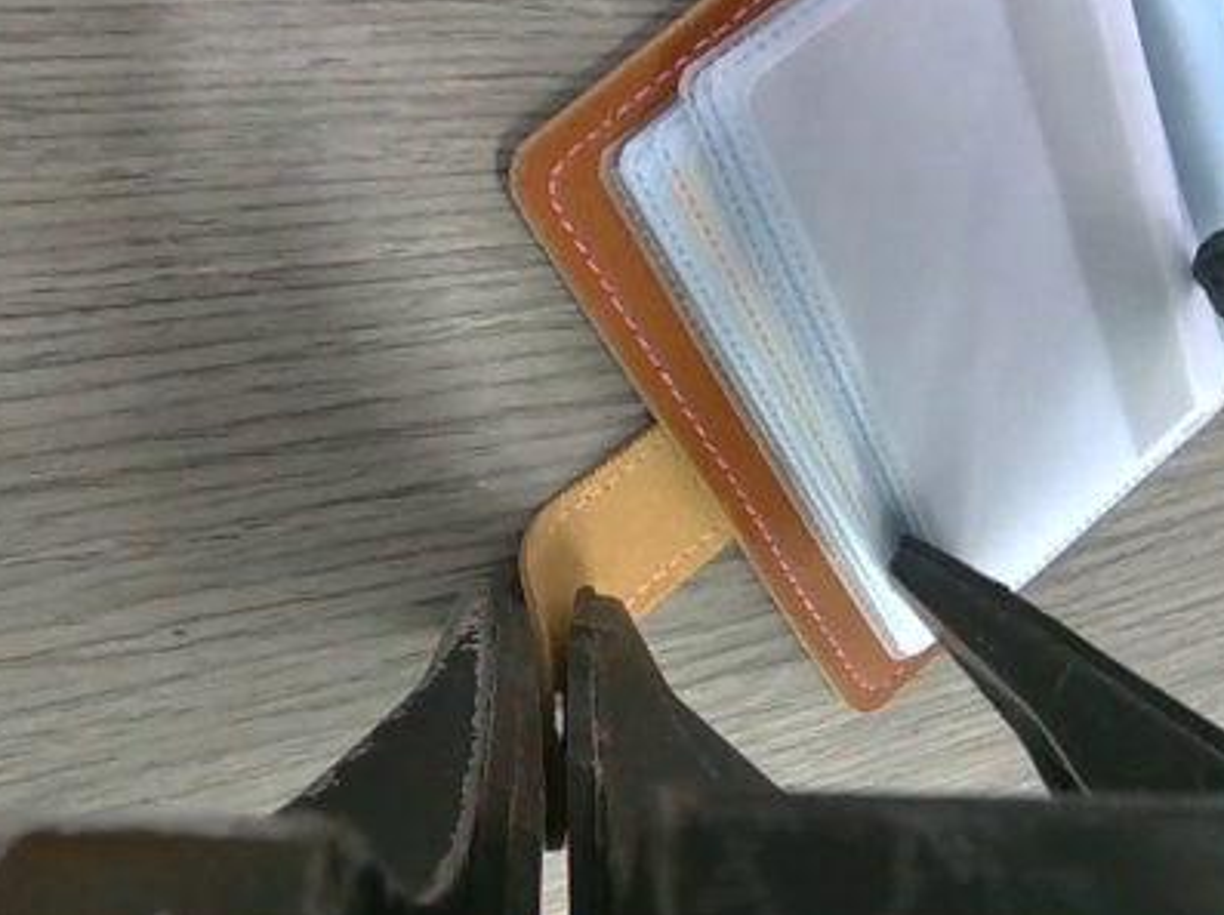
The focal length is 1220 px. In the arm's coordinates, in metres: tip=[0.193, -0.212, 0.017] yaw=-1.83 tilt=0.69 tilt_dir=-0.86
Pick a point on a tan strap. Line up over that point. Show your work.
Tan strap: pixel (639, 525)
Where the gripper would land: (529, 601)
Gap right in the image ≈ 0.014 m
Gap up in the image ≈ 0.009 m
Image right, in the arm's axes = (cos(yaw), sin(yaw)) = (cos(-1.83), sin(-1.83)) = (-0.256, -0.967)
Image up, in the arm's axes = (-sin(yaw), cos(yaw)) = (0.967, -0.256)
Move = gap right * image right + gap up * image up = 0.014 * (-0.256, -0.967) + 0.009 * (0.967, -0.256) = (0.005, -0.016) m
Target = tip + move = (0.193, -0.212) + (0.005, -0.016) = (0.198, -0.228) m
Length of the move = sqrt(0.005^2 + (-0.016)^2) = 0.017 m
Lined up before the move (within 0.02 m)? 0.017 < 0.02, so yes
